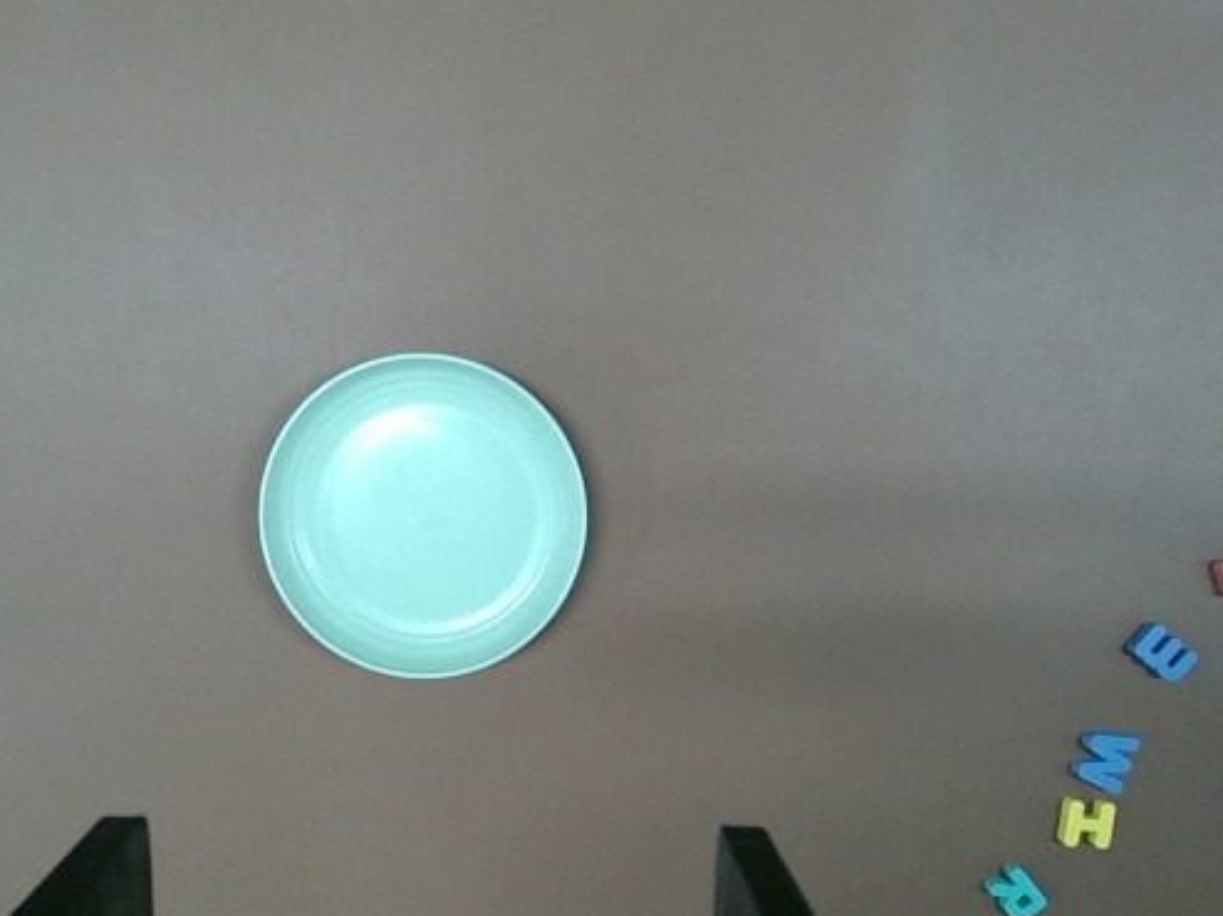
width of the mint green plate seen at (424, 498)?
7.8 inches

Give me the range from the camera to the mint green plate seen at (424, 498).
23.7 inches

